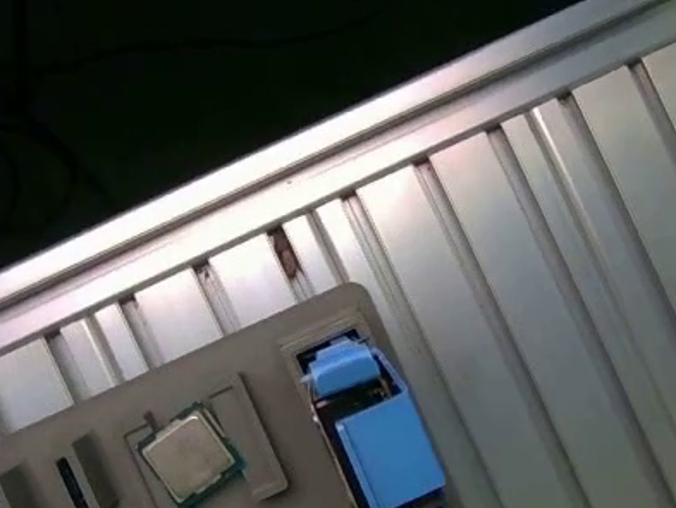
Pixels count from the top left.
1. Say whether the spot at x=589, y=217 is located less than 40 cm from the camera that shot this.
yes
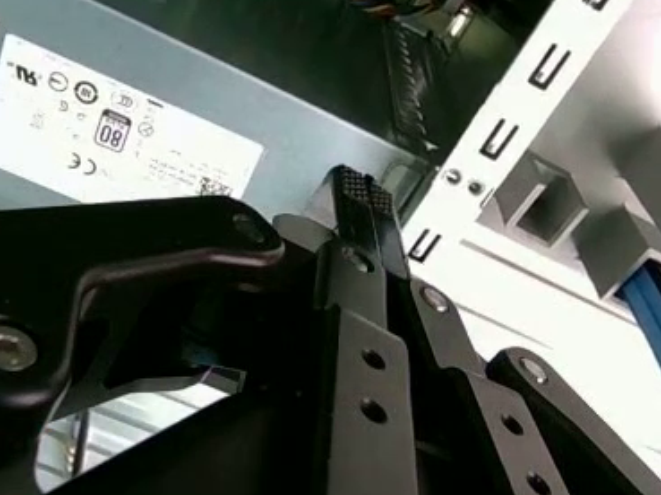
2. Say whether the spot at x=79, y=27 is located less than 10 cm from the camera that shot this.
no
